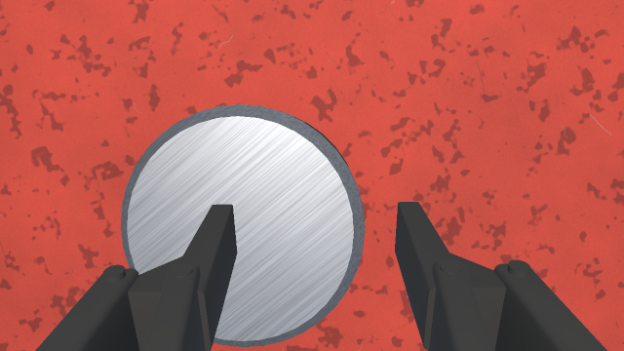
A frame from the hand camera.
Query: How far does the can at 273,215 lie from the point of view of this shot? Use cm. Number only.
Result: 15.8
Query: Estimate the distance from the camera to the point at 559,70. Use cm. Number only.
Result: 18.4
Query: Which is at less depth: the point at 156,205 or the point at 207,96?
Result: point at 156,205
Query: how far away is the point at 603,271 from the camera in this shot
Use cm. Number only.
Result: 19.0
